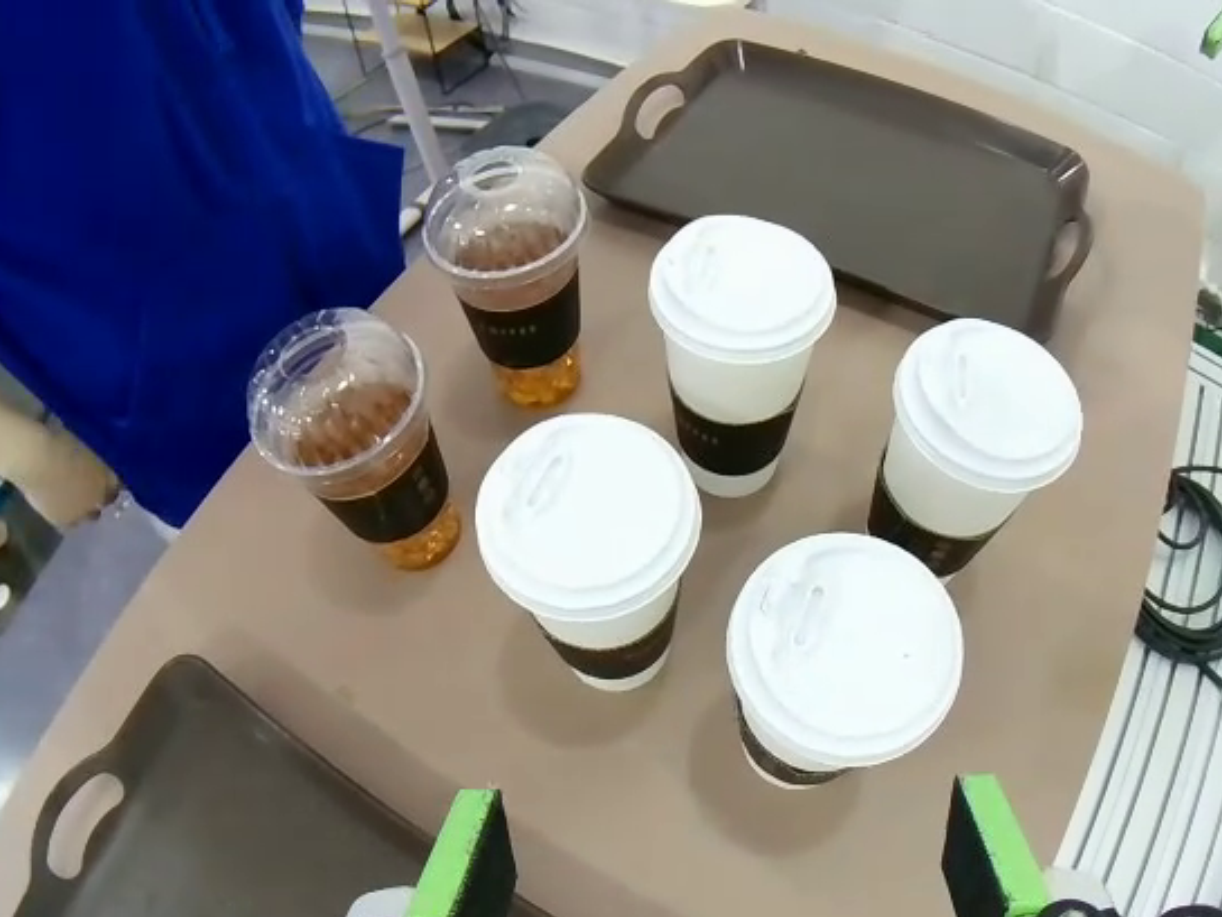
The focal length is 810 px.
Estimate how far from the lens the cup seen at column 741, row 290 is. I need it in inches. Approx. 14.3 in
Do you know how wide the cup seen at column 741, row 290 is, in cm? Approx. 7.6 cm
